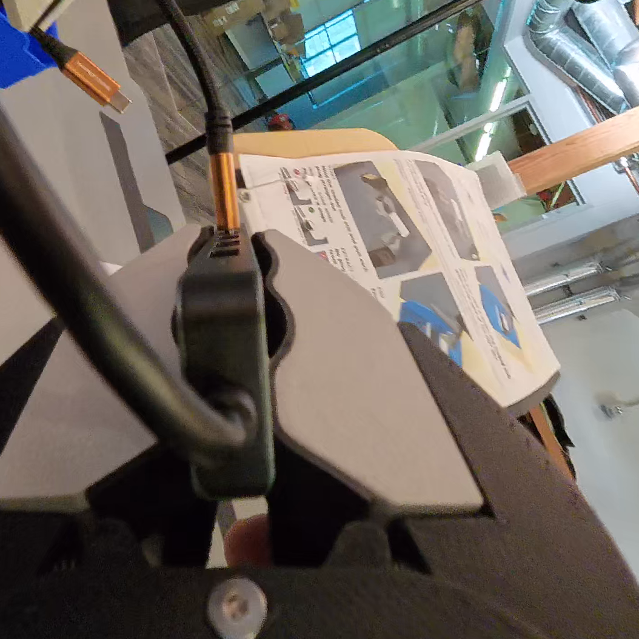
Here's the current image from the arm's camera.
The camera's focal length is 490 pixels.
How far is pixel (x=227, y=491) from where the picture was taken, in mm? 63
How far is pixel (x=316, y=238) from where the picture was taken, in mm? 450
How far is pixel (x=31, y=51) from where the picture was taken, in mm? 326
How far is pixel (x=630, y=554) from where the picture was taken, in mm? 4432
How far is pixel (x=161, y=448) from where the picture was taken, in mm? 68
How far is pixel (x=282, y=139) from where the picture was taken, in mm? 467
